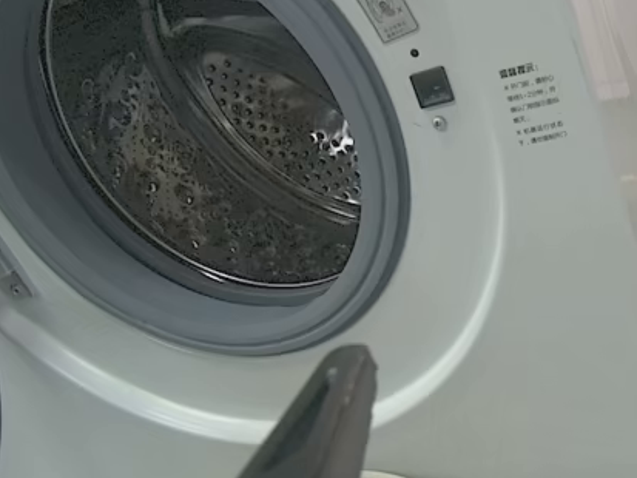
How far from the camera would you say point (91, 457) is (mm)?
I'd say 799 millimetres.
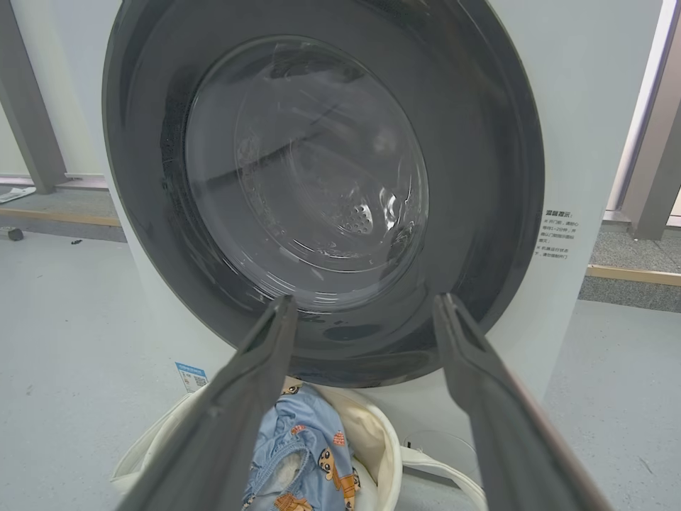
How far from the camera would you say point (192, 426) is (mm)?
I'd say 68 millimetres.
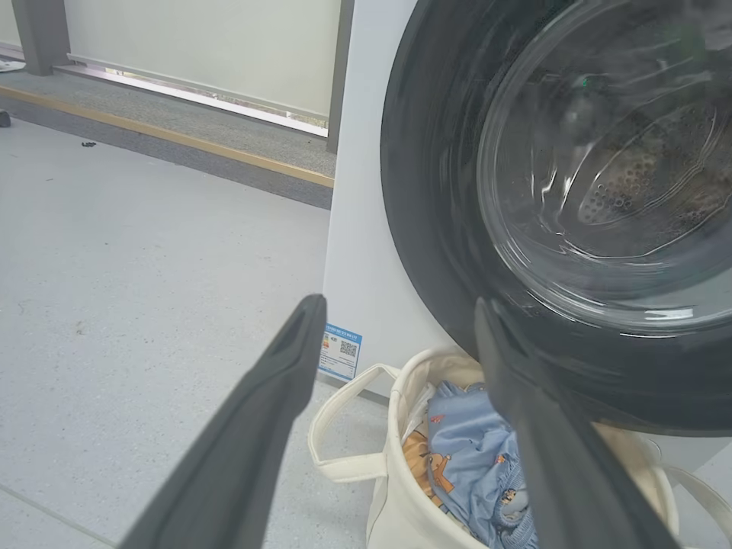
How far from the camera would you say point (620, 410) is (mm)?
I'd say 376 millimetres.
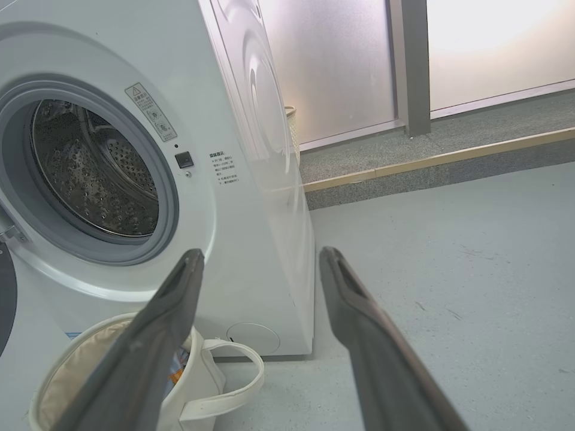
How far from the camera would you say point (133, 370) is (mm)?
I'd say 61 millimetres.
